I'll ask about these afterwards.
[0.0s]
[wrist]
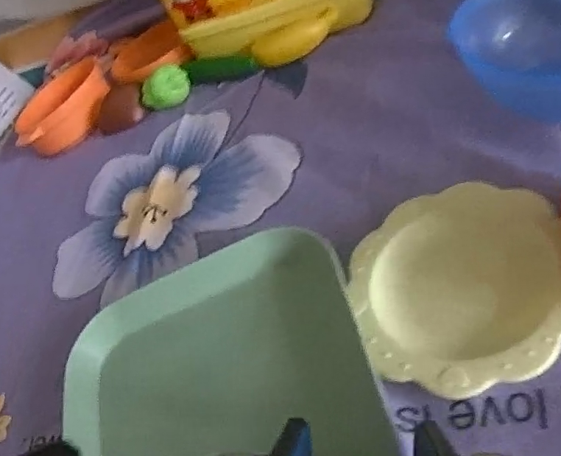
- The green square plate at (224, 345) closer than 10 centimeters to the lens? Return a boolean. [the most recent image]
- False
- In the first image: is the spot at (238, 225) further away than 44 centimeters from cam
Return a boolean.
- False
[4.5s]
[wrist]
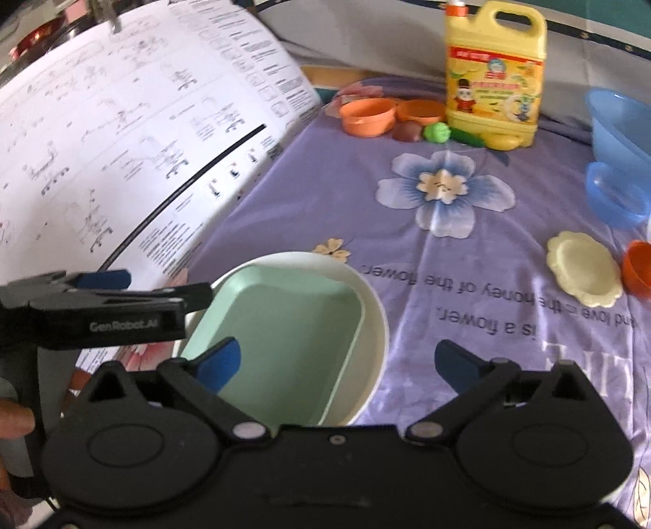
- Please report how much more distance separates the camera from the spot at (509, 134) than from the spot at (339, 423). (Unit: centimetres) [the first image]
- 6.3 centimeters.
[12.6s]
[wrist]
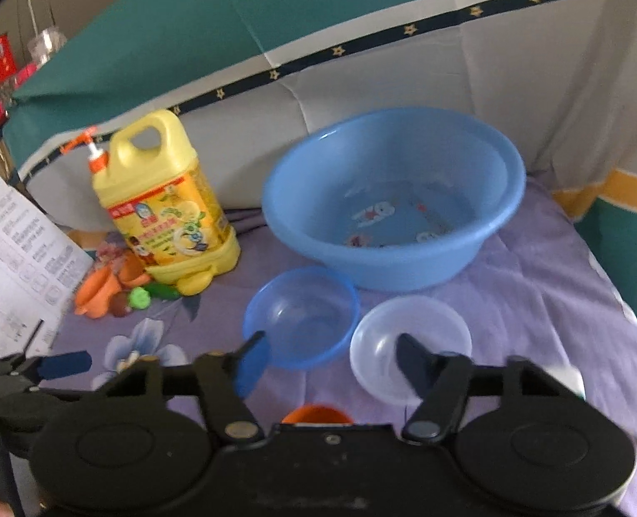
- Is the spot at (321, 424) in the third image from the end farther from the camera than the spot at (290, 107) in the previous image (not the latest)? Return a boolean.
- False
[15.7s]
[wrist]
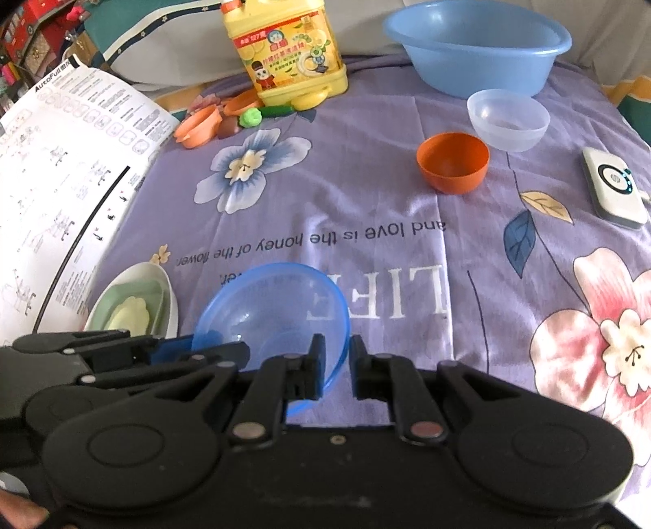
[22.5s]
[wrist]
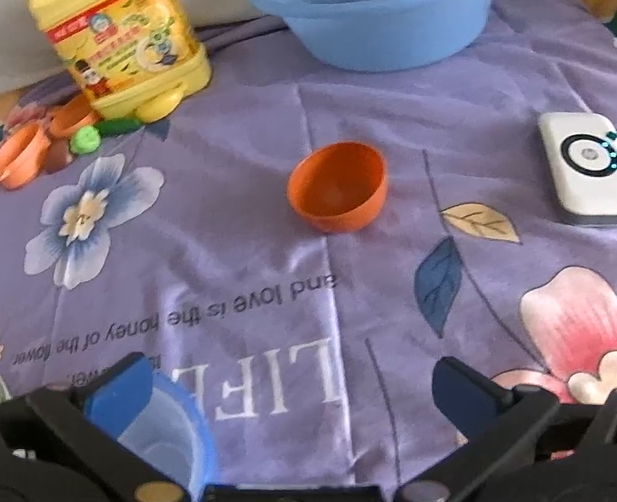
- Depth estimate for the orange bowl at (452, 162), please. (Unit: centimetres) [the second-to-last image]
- 26.0 centimeters.
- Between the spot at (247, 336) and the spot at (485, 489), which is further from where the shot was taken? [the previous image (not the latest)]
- The spot at (247, 336).
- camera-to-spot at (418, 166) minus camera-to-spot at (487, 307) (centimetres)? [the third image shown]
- 14.3 centimeters.
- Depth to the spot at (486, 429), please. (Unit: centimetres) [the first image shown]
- 16.4 centimeters.
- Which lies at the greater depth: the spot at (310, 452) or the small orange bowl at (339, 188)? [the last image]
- The small orange bowl at (339, 188).
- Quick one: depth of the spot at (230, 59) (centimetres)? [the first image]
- 39.3 centimeters.
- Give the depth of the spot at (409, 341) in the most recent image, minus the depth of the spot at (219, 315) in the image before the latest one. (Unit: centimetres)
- 6.9 centimeters.
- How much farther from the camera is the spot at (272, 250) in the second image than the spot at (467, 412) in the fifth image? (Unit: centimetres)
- 22.3 centimeters.
